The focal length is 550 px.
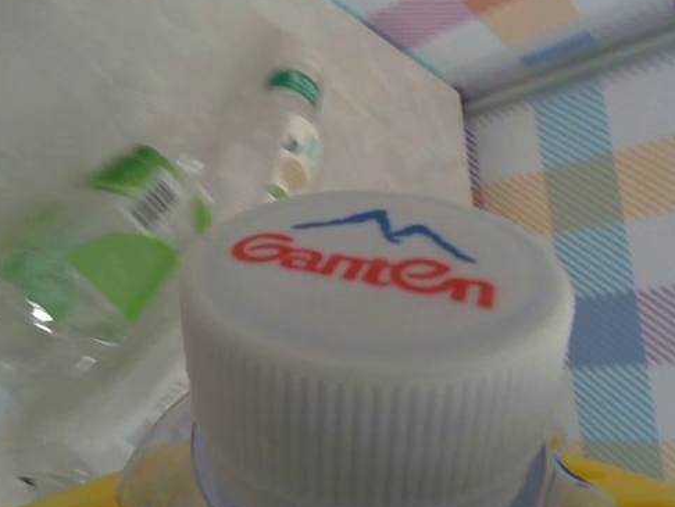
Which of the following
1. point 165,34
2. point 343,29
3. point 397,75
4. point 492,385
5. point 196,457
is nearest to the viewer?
point 492,385

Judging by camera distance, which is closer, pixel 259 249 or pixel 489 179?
pixel 259 249

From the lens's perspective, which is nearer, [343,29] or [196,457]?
[196,457]

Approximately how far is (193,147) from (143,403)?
0.18 m

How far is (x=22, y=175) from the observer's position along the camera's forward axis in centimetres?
26.9

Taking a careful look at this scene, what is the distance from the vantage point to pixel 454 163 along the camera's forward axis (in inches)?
26.66

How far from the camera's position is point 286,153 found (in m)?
0.34

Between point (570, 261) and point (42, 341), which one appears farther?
point (570, 261)

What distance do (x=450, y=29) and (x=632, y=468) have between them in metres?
0.55

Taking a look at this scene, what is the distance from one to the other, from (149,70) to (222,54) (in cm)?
6.8

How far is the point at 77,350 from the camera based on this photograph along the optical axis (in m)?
0.23

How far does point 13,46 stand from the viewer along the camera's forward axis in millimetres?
277

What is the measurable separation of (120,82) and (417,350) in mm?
314

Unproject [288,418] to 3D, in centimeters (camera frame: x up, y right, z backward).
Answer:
(-1.8, -0.5, -5.9)

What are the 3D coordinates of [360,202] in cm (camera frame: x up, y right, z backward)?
(0.8, 0.4, -8.9)

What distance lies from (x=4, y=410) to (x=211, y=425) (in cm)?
18.6

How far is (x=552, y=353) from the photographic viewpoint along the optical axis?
0.204 feet

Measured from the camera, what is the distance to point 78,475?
26.1 cm

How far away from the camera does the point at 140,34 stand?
33.8 cm

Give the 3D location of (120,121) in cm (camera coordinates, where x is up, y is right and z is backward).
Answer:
(7.5, -12.3, -31.7)

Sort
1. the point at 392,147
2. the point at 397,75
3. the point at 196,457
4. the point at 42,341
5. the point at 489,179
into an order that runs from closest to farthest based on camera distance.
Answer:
the point at 196,457 → the point at 42,341 → the point at 392,147 → the point at 397,75 → the point at 489,179

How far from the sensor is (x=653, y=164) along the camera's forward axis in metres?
0.64

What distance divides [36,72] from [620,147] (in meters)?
0.63
